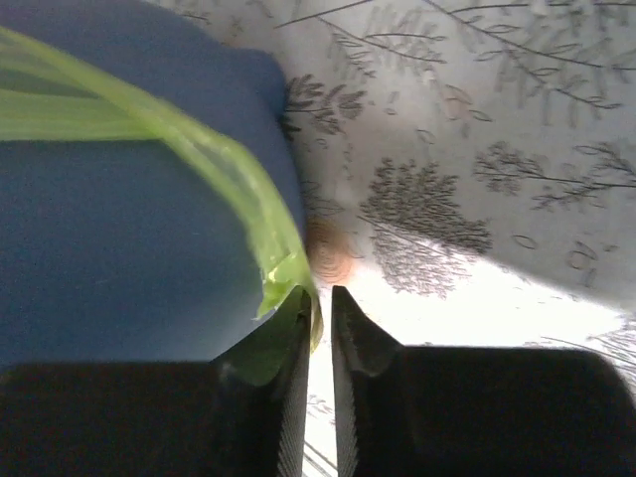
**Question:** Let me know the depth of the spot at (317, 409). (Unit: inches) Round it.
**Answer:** About 11 inches

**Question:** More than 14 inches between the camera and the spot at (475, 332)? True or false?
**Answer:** False

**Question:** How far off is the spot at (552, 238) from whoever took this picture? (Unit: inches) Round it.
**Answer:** About 5 inches

